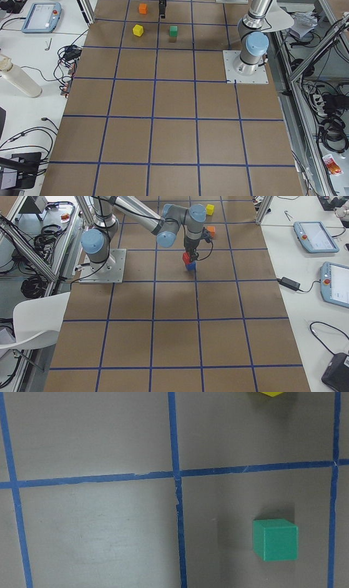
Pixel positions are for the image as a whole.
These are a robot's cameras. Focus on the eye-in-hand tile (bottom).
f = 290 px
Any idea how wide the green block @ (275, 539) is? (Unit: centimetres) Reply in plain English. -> Close to 6.5 centimetres.
